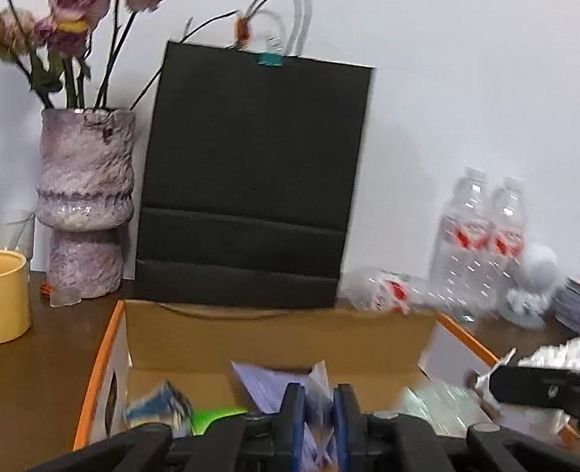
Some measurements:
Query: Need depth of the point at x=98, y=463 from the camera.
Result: Seen from the camera, the point at x=98, y=463 lies at a depth of 78 millimeters.
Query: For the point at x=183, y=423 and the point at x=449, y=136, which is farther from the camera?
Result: Between the point at x=449, y=136 and the point at x=183, y=423, the one that lies farther from the camera is the point at x=449, y=136.
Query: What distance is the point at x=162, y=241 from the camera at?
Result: The depth of the point at x=162, y=241 is 542 millimeters.
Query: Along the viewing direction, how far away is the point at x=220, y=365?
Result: In camera coordinates, the point at x=220, y=365 has a depth of 435 millimeters.
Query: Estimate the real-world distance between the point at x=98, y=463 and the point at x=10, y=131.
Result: A string stretched from the point at x=98, y=463 to the point at x=10, y=131 would measure 687 millimeters.
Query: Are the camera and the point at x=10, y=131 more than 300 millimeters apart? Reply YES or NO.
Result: YES.
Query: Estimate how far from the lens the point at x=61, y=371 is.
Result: By my estimate, the point at x=61, y=371 is 397 millimeters from the camera.
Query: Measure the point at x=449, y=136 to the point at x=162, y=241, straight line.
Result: In the real scene, the point at x=449, y=136 and the point at x=162, y=241 are separated by 440 millimeters, point to point.
